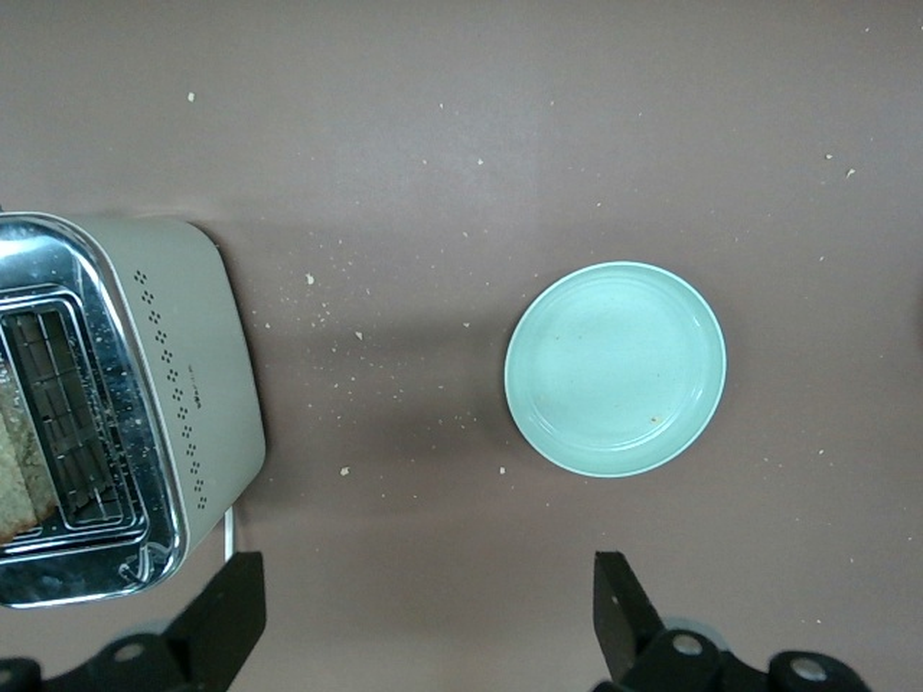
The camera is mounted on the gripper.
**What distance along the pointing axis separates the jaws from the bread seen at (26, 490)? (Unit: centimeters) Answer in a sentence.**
Along where the gripper points, the separation between its tips and the bread seen at (26, 490) is 17.0 cm.

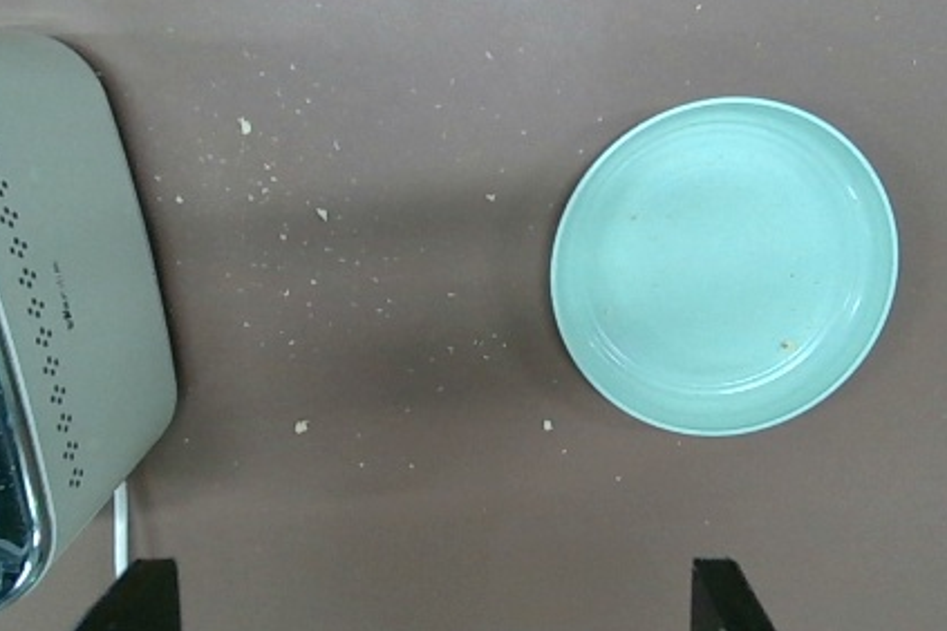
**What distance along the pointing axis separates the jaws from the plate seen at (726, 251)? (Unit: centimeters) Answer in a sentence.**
Along where the gripper points, the separation between its tips and the plate seen at (726, 251) is 34.7 cm.

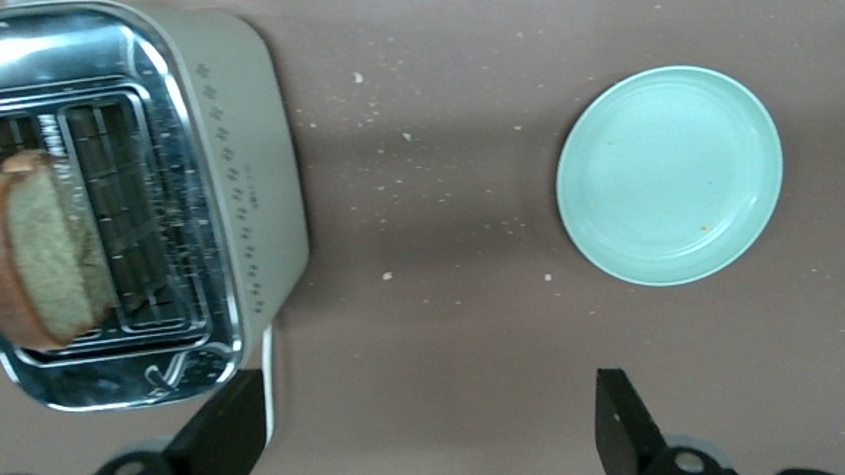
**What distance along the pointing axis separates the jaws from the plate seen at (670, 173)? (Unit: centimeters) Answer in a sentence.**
Along where the gripper points, the separation between its tips and the plate seen at (670, 173) is 34.5 cm.

